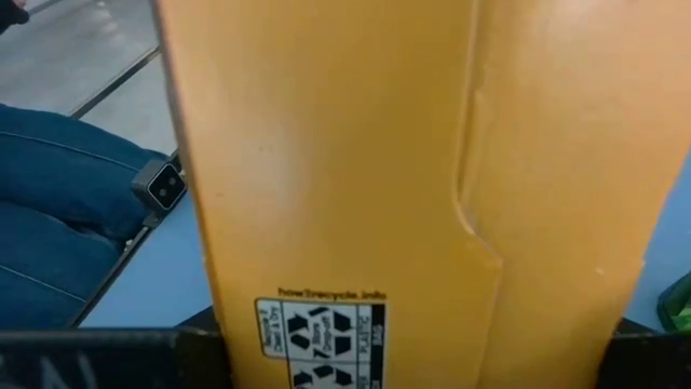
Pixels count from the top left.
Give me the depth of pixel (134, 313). It's 34.6 cm away.
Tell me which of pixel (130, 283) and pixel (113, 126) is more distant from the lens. Pixel (113, 126) is farther.
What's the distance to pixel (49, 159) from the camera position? 61.0 cm.
